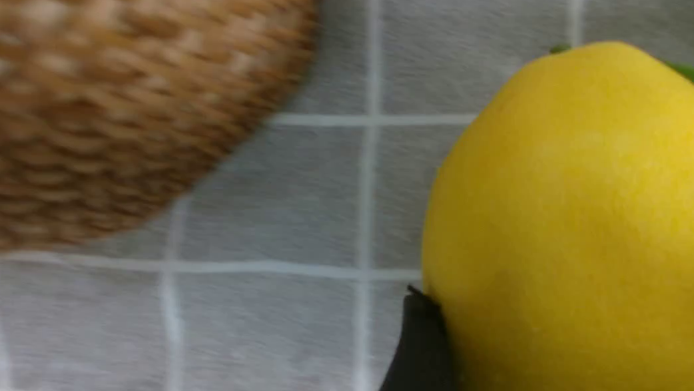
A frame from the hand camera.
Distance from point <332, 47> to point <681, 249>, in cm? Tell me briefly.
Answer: About 9.2 centimeters, straight-line.
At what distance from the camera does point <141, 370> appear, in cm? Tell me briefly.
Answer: Approximately 15.4 centimeters.
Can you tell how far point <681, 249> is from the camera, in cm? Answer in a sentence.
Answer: The camera is 8.8 centimeters from point <681, 249>.
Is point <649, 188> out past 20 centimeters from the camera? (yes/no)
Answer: no
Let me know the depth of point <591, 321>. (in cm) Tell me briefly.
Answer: Depth: 9.3 centimeters.
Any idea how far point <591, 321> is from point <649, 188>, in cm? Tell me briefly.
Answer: Somewhere around 2.2 centimeters.
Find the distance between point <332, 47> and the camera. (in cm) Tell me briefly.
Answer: 14.9 centimeters.
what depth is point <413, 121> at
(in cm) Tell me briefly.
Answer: 14.7 centimeters from the camera.
